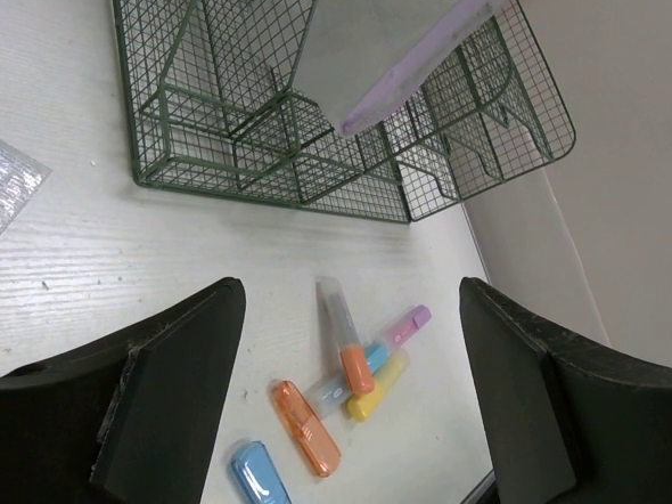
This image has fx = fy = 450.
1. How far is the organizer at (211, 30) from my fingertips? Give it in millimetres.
roughly 411 millimetres
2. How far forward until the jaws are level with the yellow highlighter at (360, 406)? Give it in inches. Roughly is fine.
roughly 2 inches
